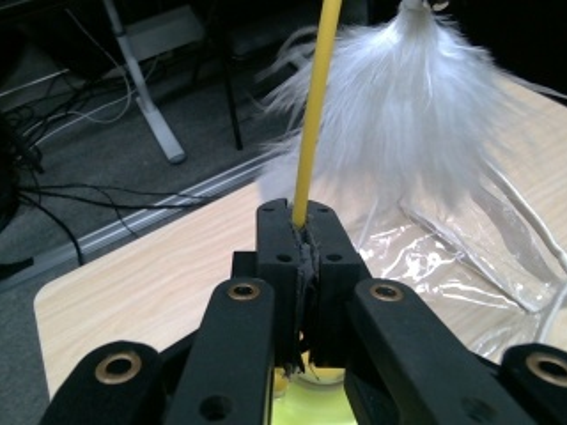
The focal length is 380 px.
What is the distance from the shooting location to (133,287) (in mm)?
462

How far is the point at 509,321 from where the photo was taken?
411 millimetres

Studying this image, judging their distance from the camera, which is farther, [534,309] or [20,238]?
[20,238]

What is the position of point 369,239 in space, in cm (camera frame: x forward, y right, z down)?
(48.2, 10.5, 3.4)

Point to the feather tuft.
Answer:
[415, 107]

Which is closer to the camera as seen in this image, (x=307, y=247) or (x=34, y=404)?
(x=307, y=247)

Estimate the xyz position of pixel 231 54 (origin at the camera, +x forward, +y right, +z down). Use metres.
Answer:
(1.252, -0.173, -0.523)

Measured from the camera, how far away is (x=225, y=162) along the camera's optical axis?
4.902 ft

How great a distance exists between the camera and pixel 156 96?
1809 mm

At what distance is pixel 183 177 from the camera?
1.456 m

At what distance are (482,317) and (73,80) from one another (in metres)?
2.136

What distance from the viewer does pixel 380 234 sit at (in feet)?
1.594

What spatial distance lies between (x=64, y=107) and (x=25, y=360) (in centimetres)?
126.7

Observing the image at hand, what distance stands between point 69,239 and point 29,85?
107.5 cm

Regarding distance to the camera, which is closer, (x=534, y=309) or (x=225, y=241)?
(x=534, y=309)

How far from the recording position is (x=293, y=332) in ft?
0.282

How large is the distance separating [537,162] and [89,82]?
198.6 centimetres

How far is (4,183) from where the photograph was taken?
4.468 feet
